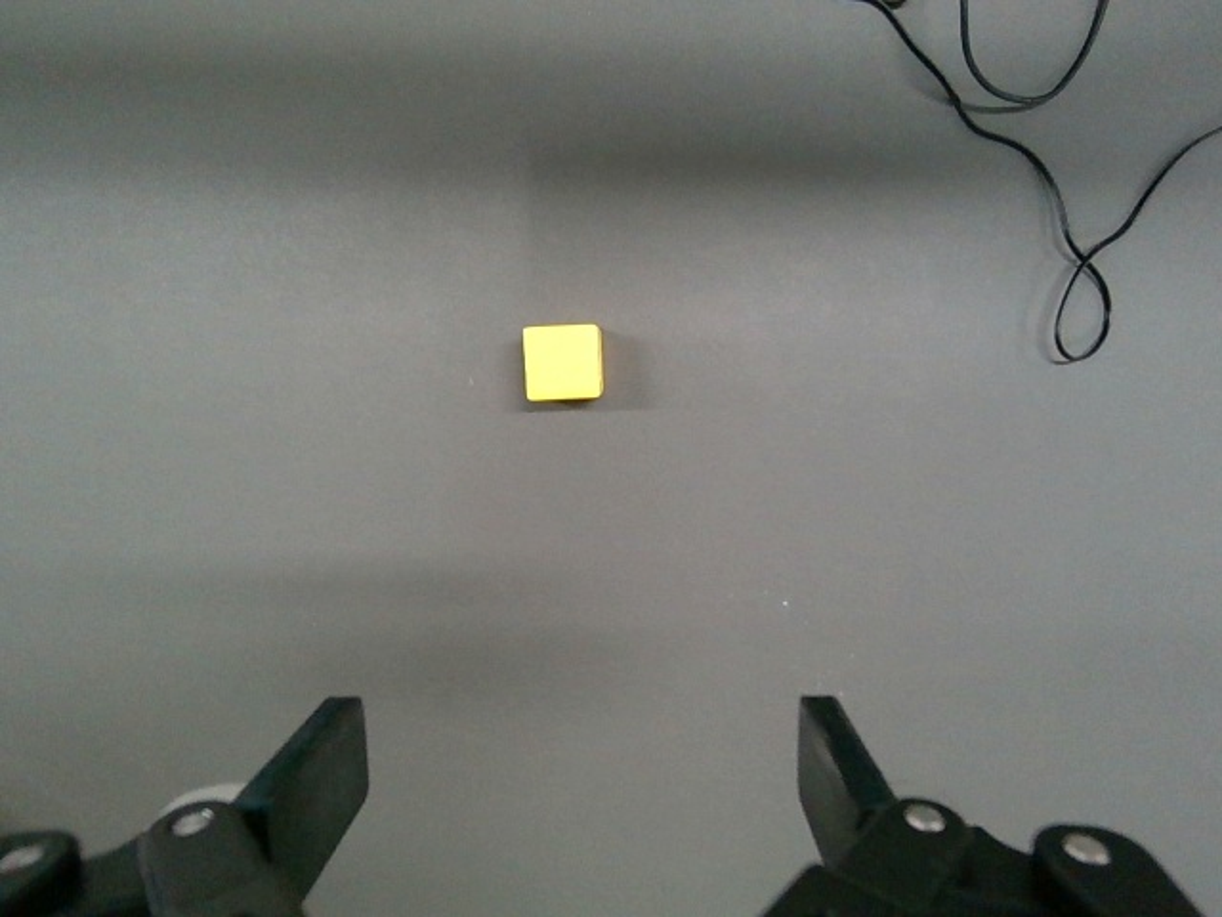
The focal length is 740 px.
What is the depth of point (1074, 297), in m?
0.53
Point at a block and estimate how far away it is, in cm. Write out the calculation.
Location: (562, 354)
Edges: (526, 362), (602, 362)
Span in the image = 602 - 526 = 76 px
True span ≈ 5.2 cm
Distance from the camera = focal length · true span / span in the image = 740 · 5.2 / 76 = 50.6 cm
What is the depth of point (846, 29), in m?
0.52
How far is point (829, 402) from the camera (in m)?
0.55
